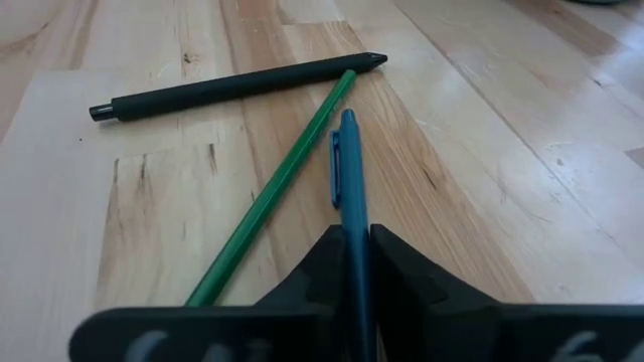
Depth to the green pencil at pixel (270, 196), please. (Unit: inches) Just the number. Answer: 4.3
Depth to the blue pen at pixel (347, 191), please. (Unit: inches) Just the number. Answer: 4.3
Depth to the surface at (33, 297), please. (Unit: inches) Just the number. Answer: 3.5
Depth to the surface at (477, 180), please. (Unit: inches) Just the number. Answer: 4.9
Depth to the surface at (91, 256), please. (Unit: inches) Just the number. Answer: 3.7
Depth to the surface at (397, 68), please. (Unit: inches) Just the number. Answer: 6.5
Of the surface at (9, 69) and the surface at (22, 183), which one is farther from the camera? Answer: surface at (9, 69)
